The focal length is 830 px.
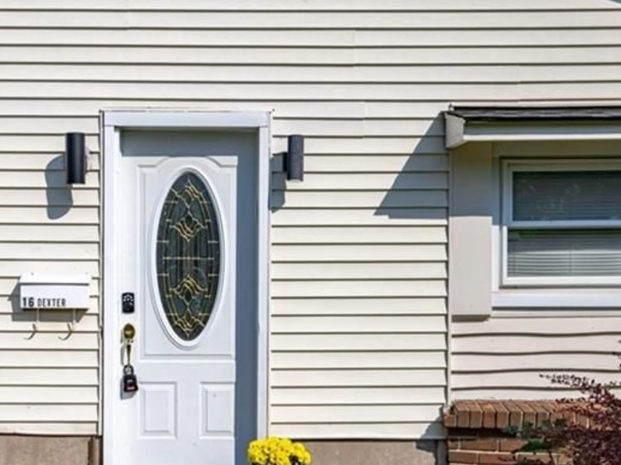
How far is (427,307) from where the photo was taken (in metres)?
5.80

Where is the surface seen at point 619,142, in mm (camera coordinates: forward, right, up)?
(5939, 2075, 602)

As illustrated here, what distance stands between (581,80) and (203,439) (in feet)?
11.8

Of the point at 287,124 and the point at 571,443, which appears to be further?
the point at 287,124

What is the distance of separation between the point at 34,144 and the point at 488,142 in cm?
305

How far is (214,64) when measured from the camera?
5.65 metres

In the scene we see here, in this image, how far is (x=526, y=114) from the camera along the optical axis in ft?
18.5

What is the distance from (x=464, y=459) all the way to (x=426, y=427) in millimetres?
312

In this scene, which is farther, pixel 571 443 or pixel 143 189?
pixel 143 189

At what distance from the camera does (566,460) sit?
4810 mm

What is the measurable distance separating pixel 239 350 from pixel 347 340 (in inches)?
29.3

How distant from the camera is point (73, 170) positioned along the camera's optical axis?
5354 mm

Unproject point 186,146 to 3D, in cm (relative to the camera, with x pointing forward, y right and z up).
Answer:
(567, -86, 60)

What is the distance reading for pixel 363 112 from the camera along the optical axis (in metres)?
5.76

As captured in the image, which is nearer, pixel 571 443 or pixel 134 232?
pixel 571 443

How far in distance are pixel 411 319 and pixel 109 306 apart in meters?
2.07

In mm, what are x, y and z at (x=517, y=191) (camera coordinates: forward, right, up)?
(5977, 1419, 280)

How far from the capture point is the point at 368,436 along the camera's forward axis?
18.6 feet

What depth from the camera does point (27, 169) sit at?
5420 mm

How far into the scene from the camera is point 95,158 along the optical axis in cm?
548

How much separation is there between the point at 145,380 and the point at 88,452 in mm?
616
